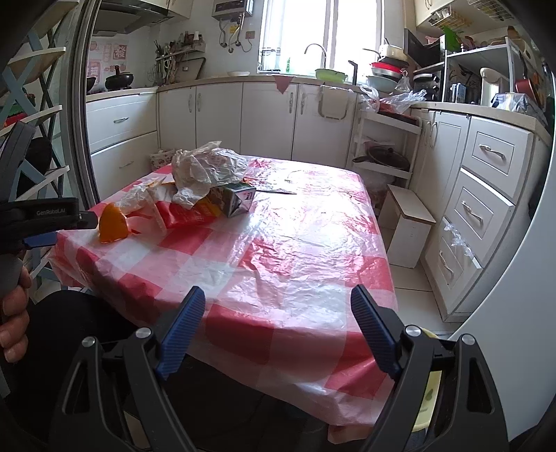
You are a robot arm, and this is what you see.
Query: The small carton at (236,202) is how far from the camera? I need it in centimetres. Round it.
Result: Close to 29 cm.
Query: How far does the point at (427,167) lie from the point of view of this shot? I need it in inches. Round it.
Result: It's about 33 in away.
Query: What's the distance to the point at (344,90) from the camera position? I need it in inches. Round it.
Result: I'd say 37 in.
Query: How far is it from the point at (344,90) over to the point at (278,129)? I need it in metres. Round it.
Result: Straight line: 0.51 m.
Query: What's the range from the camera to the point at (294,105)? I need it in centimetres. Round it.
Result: Close to 117 cm.
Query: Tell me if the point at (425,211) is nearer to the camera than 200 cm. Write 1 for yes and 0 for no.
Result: 1
